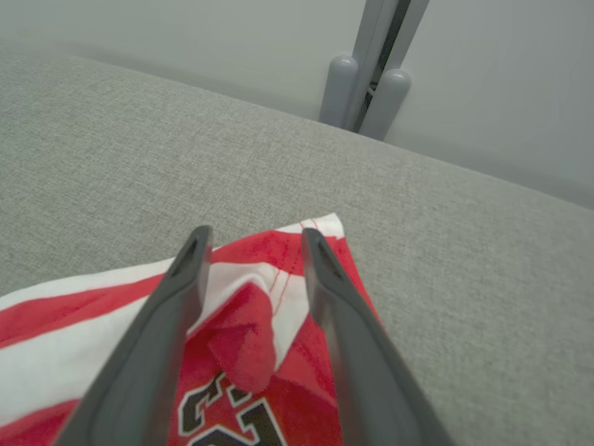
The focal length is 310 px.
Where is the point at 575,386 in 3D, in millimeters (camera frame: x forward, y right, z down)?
(132, 114, 67)

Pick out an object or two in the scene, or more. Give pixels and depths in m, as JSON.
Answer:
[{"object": "black lettering", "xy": [192, 406], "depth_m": 0.101}]

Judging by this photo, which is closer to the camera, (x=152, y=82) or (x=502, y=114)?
(x=152, y=82)

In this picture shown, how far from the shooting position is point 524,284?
155 millimetres

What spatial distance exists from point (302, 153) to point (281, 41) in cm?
31.2

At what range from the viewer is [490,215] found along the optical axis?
0.177 m

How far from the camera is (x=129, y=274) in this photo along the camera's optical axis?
12.4cm

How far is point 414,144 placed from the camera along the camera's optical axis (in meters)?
0.497

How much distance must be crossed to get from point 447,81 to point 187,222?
0.392 meters

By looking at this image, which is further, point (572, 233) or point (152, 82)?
point (152, 82)

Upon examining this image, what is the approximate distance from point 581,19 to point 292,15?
299 millimetres

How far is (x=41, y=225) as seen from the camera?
0.434ft

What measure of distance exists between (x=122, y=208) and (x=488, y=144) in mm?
482

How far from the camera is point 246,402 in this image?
109mm

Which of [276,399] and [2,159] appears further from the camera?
[2,159]

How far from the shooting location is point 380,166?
0.189 meters

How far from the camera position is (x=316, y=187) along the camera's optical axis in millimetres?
169

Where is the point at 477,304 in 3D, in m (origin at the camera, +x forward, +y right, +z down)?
(0.145, 0.081, 0.037)
